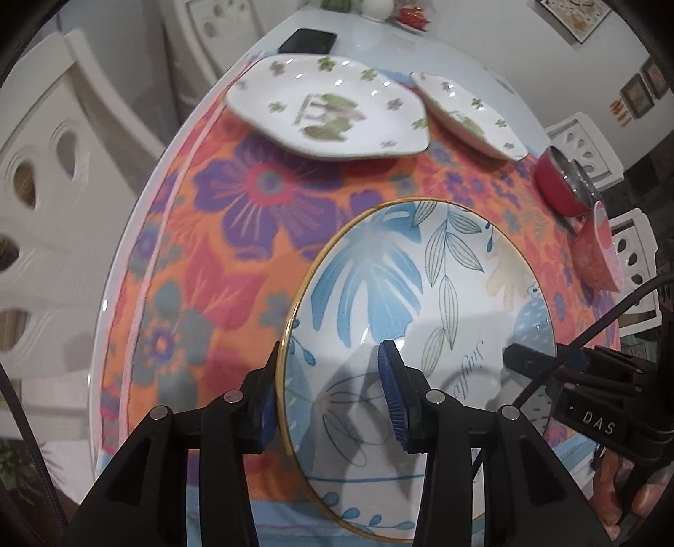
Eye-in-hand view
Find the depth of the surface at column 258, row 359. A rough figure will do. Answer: 0.14 metres
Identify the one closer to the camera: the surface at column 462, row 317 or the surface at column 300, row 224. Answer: the surface at column 462, row 317
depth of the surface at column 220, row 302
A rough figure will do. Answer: 0.14 metres
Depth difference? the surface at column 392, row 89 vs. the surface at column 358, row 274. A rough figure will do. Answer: 0.10 metres
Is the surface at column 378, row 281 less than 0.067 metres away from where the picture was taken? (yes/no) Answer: no
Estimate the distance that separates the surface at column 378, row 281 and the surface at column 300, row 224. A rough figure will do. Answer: 0.07 metres
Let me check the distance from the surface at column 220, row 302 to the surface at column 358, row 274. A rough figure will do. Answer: 0.08 metres
